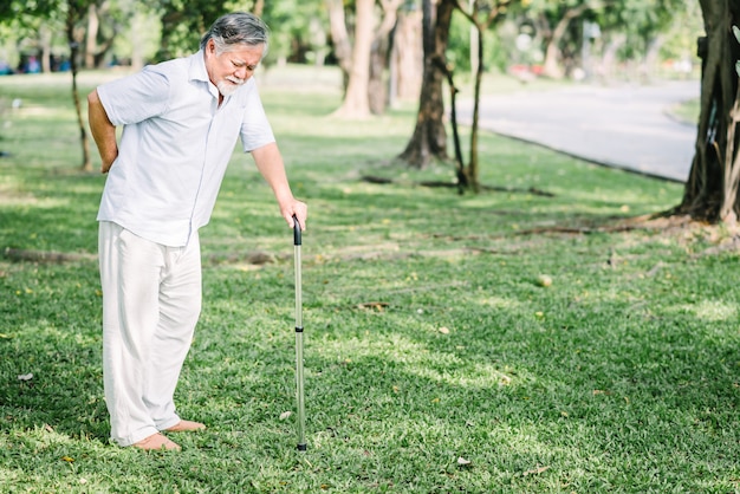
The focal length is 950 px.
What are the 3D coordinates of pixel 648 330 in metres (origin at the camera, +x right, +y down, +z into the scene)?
(1.90, 0.57, 6.46)

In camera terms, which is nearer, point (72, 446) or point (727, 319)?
point (72, 446)

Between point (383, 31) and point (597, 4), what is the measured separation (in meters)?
34.0

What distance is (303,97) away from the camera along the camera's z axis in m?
40.2

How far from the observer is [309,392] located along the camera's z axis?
17.2ft

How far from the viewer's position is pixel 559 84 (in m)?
55.2

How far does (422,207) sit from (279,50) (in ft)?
171

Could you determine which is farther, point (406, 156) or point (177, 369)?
point (406, 156)

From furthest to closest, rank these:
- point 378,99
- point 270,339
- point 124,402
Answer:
point 378,99 → point 270,339 → point 124,402

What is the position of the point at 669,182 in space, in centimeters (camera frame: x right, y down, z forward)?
(456, -98, 1440)

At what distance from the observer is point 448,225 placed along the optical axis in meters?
10.8

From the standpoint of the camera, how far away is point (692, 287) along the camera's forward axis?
297 inches

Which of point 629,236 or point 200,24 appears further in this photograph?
point 200,24

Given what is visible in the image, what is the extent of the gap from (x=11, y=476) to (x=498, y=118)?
26.0m

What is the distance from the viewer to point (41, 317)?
6.65m

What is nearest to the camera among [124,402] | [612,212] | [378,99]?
[124,402]

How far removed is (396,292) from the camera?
7512 mm

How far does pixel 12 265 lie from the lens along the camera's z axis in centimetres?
834

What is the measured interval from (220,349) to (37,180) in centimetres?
896

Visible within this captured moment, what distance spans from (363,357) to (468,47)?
43.7 meters

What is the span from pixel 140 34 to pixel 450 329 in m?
54.7

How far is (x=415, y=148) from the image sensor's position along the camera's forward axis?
16109 millimetres

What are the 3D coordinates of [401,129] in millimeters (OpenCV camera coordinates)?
(813, -3051, 24562)
